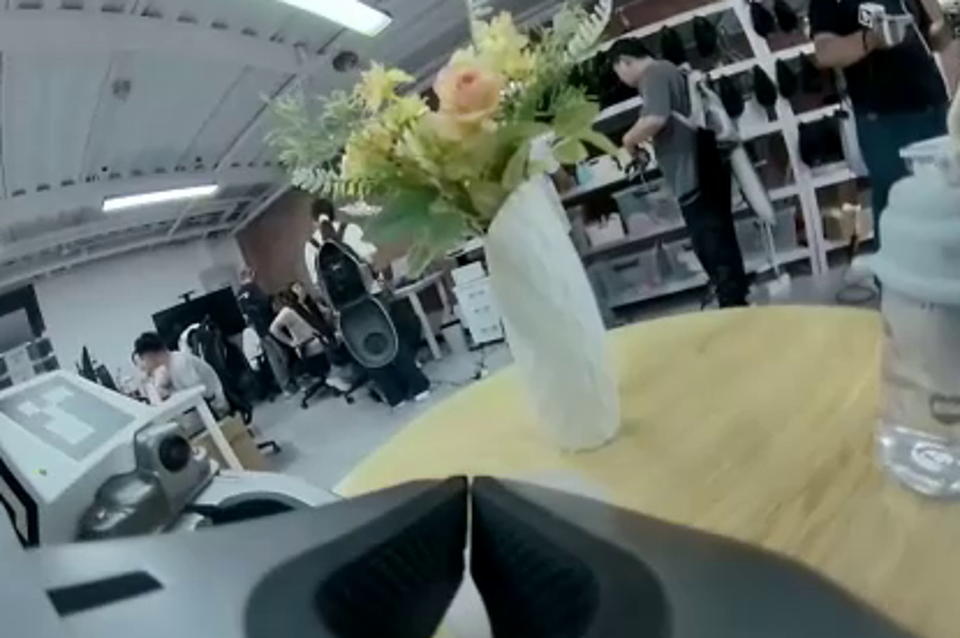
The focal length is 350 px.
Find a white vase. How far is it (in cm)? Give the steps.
Position in the image: (547, 301)
Edge pixels: (504, 332), (594, 302)
Apparent size = √((594 - 504)² + (332 - 302)²) = 95 px
Physical size ≈ 6.6 cm
Depth = focal length · physical size / apparent size = 350 · 6.6 / 95 = 24.3 cm
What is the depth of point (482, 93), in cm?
17.1
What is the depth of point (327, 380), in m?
3.395
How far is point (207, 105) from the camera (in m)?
2.261
